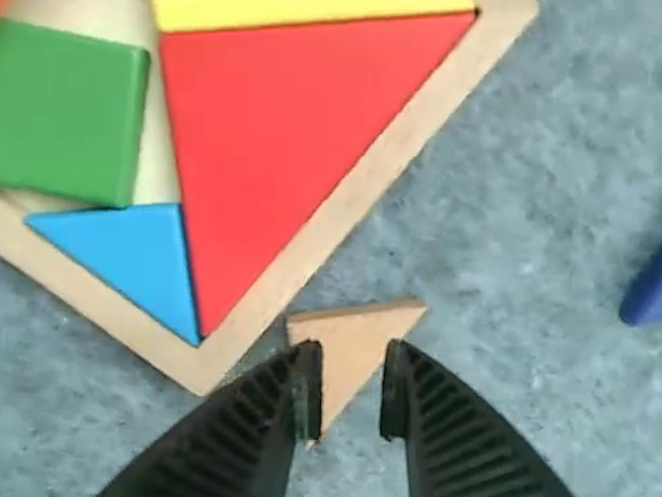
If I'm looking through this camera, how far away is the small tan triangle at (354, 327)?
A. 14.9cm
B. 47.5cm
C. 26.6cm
A
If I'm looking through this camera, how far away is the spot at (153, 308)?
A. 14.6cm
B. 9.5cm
A
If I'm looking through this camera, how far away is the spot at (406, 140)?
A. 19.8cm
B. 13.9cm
B
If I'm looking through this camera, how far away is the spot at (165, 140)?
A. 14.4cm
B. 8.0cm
A
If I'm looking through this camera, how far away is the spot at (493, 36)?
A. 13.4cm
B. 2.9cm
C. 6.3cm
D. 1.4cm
A
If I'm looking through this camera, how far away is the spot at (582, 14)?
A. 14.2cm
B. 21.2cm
A
